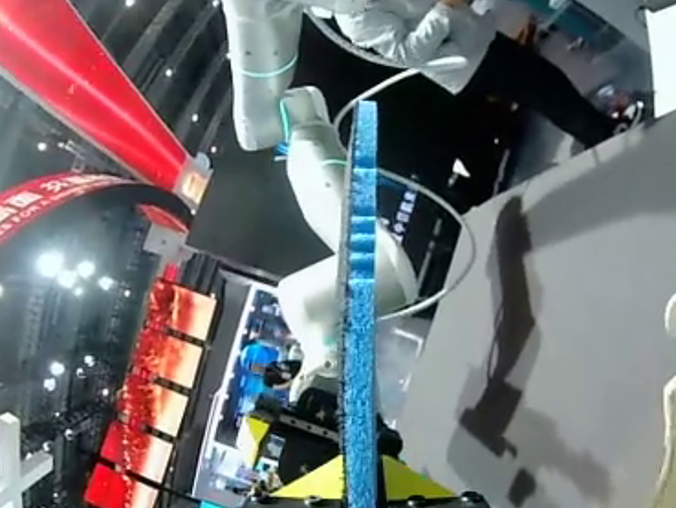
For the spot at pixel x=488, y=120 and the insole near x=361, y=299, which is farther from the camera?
the spot at pixel x=488, y=120
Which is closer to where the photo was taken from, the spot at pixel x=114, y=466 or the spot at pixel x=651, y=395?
the spot at pixel x=651, y=395
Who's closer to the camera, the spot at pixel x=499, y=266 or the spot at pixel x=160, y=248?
the spot at pixel x=499, y=266
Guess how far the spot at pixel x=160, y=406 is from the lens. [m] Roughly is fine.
about 6.5 m
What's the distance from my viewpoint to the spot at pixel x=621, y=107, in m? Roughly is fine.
about 1.5 m
